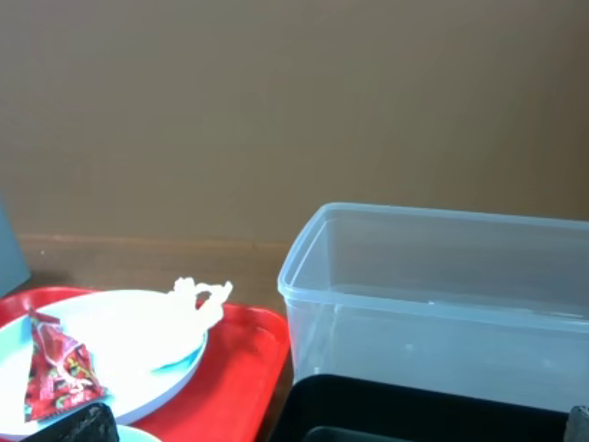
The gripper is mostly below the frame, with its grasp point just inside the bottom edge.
Measured at the fingertips, my distance to the red wrapper is 33.4 cm.
